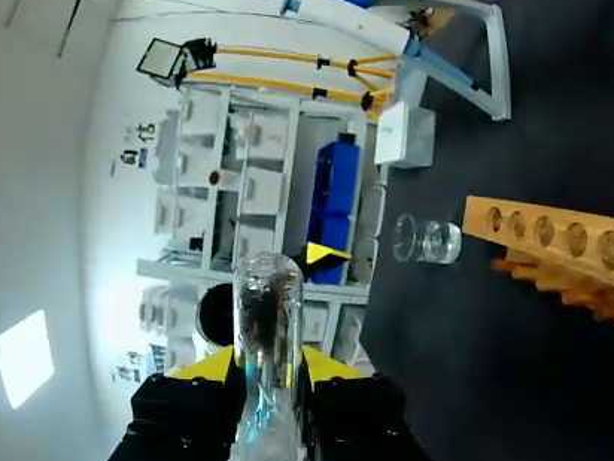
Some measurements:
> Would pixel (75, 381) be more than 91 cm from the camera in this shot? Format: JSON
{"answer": true}
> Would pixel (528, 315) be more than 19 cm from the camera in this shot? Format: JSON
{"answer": true}
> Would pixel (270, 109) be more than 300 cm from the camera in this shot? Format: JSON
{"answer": false}
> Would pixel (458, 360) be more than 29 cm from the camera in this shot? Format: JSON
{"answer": true}
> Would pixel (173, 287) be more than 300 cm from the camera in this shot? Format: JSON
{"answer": false}
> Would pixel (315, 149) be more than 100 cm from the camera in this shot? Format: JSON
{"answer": true}
